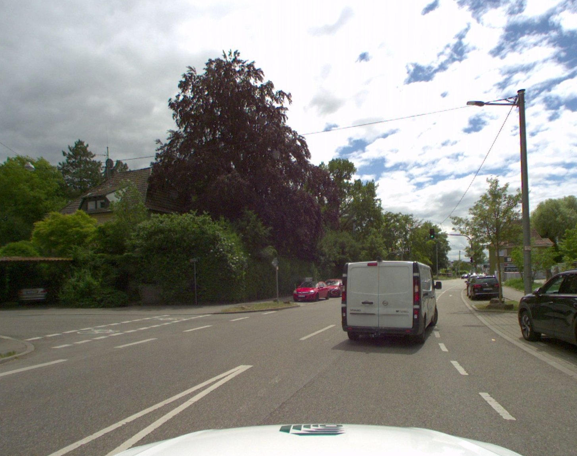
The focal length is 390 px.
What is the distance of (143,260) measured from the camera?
22997 millimetres

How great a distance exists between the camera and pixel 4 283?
2451 cm

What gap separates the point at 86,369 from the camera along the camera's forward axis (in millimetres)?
7043

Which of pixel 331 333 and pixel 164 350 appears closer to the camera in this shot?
pixel 164 350

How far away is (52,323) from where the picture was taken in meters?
15.5

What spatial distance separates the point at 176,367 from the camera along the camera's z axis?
675 cm

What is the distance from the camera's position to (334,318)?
553 inches

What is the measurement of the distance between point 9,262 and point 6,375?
1710cm

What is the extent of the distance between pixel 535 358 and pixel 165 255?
20850mm

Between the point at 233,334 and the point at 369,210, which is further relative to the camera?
the point at 369,210

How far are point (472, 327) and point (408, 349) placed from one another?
4.52 meters

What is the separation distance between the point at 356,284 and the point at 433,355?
7.69 feet

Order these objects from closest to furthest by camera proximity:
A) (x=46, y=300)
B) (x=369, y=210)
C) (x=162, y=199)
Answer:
(x=46, y=300)
(x=162, y=199)
(x=369, y=210)

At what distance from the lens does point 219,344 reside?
9.23 meters

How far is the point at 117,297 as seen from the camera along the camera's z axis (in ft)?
72.3

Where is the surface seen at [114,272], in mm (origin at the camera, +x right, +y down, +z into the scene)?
(-10407, 2719, 23609)

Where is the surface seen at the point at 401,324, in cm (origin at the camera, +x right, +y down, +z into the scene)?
(252, 212, 824)

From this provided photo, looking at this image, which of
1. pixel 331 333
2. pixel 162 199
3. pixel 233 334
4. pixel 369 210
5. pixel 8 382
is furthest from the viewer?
pixel 369 210

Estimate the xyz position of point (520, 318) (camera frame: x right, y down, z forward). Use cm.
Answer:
(573, 219, 905)

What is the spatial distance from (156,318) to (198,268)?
23.3ft

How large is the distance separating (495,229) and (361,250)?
106 ft

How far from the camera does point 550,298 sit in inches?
294
